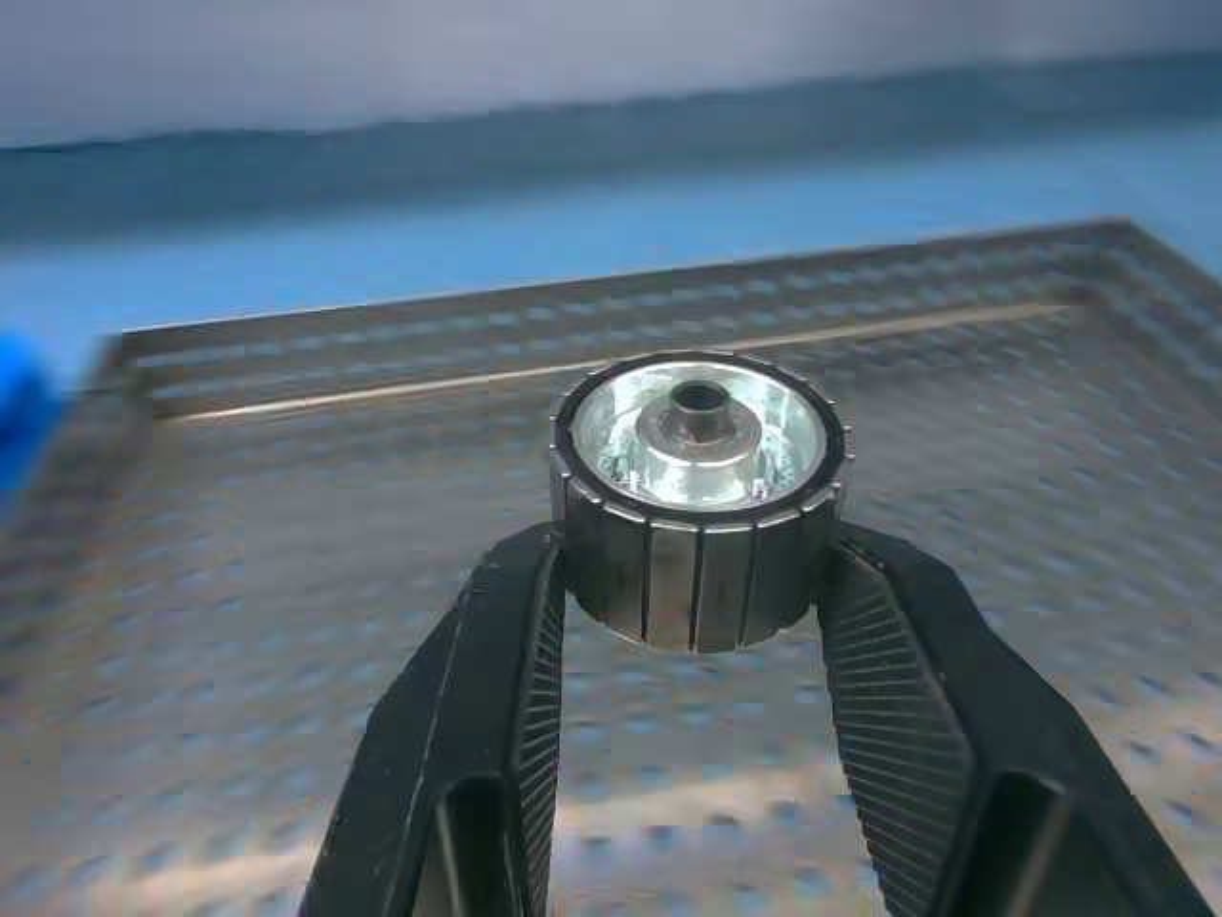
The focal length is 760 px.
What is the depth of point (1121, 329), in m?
0.330
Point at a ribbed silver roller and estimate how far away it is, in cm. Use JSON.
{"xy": [701, 463], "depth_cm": 8.7}
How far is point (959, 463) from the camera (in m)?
0.287
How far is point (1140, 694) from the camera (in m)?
0.214
